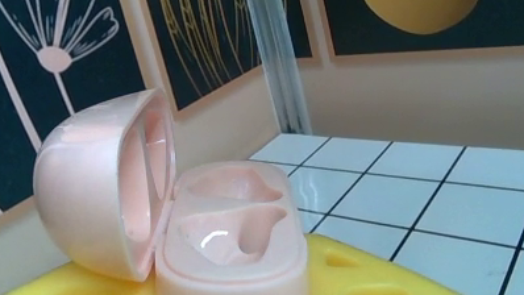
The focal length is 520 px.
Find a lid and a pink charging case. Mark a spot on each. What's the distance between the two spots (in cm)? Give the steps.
Lid: at (105, 163), depth ≈ 6.5 cm
Pink charging case: at (217, 229), depth ≈ 7.3 cm
Offset in the image plane ≈ 1.7 cm
Depth offset = 7.3 − 6.5 = 0.8 cm
Distance = √(offset in the image plane² + depth offset²) = √(1.7² + 0.8²) = 1.9 cm
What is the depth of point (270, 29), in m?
0.882
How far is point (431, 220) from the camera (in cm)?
54.3
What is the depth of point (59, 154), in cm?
6.9
